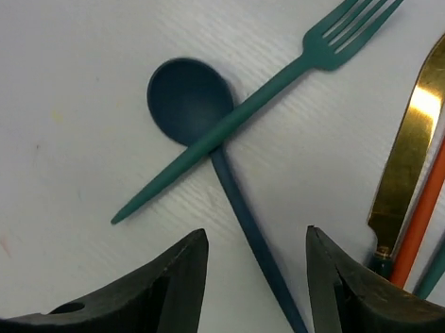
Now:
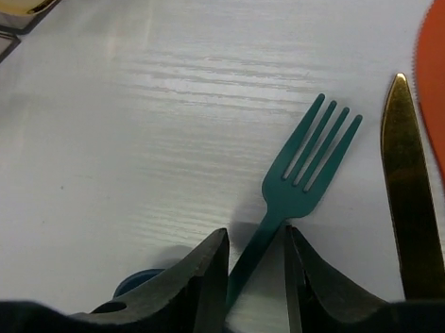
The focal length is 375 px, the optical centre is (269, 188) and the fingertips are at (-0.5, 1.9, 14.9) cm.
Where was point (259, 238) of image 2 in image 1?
[282, 73]
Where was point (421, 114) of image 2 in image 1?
out of view
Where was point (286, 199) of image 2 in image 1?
[319, 52]
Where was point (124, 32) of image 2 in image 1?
out of view
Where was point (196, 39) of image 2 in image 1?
out of view
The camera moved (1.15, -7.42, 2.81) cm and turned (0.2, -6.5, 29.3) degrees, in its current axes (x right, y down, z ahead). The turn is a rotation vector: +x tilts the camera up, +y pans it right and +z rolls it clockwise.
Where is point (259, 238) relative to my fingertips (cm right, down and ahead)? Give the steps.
Match in image 1: (282, 73)
Lens distortion: small
Without the rotation = (282, 73) rotated by (-0.2, 6.5, -29.3) degrees = (265, 72)
Shift in y = 72 - 238 = -166 px
Pixels from centre = 72 - 188 = -116 px
Depth = (focal length * move down - pixels from centre * move ahead) / shift = (375 * (-7.42) - (-116) * 2.81) / (-166) = (-2782.5 - (-325.96)) / (-166) = -2456.54 / (-166) = 14.8 cm
Right of the camera = (x - centre x) * depth / focal length = (259 - 269) * 14.8 / 375 = -0.4 cm
Down from the camera = (y - centre y) * depth / focal length = (238 - 188) * 14.8 / 375 = 2.0 cm
From the fingertips = (right, down, depth) - fingertips = (-0.4, 2.0, 14.8) - (-0.5, 1.9, 14.9) = (0.1, 0.1, -0.1) cm
Would closing now pinch that exact spot? yes
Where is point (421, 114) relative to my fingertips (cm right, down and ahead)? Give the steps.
Match in image 1: out of view, so can't triangulate
Depth by eye ≈ 13.3 cm
Right of the camera = (x - centre x) * depth / focal length = (421 - 269) * 13.3 / 375 = 5.4 cm
Down from the camera = (y - centre y) * depth / focal length = (114 - 188) * 13.3 / 375 = -2.6 cm
From the fingertips = (right, down, depth) - fingertips = (5.4, -2.6, 13.3) - (-0.5, 1.9, 14.9) = (5.9, -4.5, -1.6) cm
Would closing now pinch that exact spot? no
